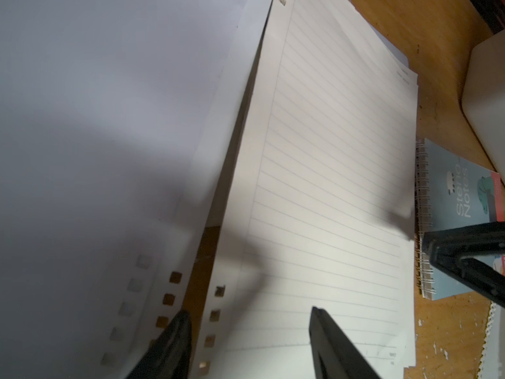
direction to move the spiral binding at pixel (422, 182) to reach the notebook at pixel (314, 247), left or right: left
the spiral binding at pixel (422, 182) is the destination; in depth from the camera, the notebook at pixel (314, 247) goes farther
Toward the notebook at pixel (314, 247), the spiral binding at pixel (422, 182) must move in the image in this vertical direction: down.
